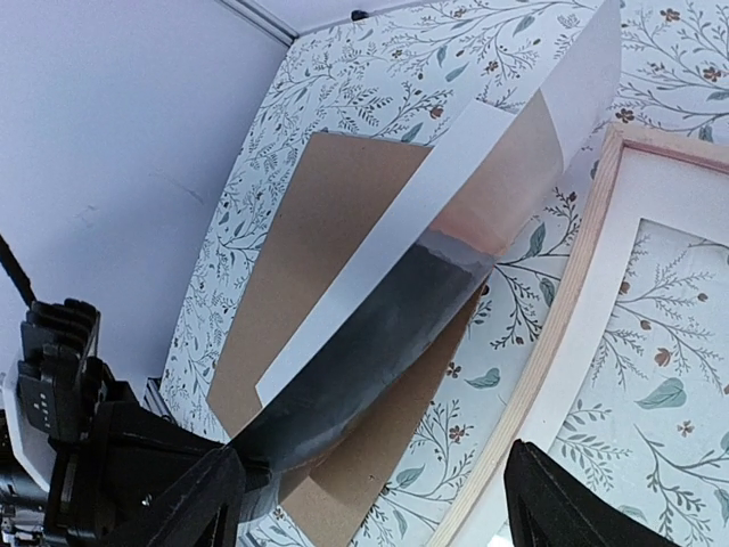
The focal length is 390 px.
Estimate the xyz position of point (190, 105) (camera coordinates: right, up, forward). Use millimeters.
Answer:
(-307, 291, 591)

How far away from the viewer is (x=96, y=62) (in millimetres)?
452

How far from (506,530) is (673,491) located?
12.0cm

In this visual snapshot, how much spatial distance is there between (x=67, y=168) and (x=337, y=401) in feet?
1.97

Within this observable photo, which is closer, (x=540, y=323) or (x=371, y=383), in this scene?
(x=371, y=383)

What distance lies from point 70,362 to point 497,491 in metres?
0.27

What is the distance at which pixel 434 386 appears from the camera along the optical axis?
294 millimetres

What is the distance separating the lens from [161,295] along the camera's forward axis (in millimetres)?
654

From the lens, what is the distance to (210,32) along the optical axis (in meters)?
0.57

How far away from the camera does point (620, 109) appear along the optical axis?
0.792 ft

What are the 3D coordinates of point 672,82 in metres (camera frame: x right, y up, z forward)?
(0.240, 0.148, 0.213)

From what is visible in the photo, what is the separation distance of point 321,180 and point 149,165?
349mm

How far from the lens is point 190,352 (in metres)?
0.57

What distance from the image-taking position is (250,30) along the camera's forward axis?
0.62 meters

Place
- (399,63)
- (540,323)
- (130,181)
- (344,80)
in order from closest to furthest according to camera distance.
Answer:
1. (540,323)
2. (399,63)
3. (344,80)
4. (130,181)

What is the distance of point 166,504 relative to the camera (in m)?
0.06

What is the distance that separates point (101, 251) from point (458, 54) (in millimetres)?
613

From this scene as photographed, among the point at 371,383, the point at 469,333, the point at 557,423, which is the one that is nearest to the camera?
the point at 371,383

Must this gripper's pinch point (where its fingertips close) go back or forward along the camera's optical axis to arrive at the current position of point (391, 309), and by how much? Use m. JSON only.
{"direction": "forward", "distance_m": 0.059}

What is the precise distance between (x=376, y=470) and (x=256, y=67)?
69.1cm

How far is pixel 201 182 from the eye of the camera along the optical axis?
649 millimetres

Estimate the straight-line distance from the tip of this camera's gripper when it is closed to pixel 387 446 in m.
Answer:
0.23

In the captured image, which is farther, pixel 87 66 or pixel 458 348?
pixel 87 66

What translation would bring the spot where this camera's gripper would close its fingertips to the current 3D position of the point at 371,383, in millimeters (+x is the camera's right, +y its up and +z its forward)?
(1, 1, 80)

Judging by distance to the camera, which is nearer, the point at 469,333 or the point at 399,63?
the point at 469,333

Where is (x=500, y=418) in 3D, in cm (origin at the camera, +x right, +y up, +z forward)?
(9.2, -10.0, 24.2)

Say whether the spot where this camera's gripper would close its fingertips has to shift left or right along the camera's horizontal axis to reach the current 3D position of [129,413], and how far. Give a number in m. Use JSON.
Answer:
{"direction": "left", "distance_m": 0.113}
